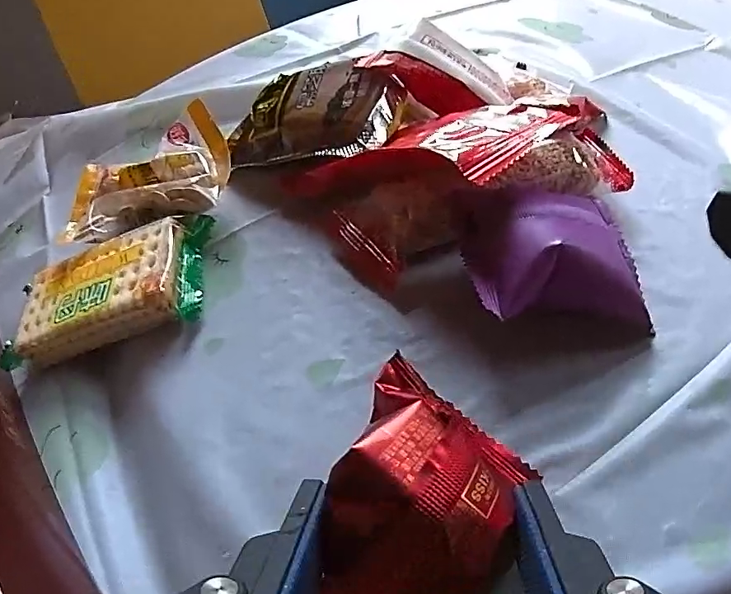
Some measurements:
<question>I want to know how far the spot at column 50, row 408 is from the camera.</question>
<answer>18.3 centimeters</answer>
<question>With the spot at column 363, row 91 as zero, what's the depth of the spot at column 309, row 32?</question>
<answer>19.3 centimeters</answer>
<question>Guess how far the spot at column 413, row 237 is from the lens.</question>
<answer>17.2 centimeters</answer>
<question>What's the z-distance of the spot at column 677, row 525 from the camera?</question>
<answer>10.2 centimeters</answer>
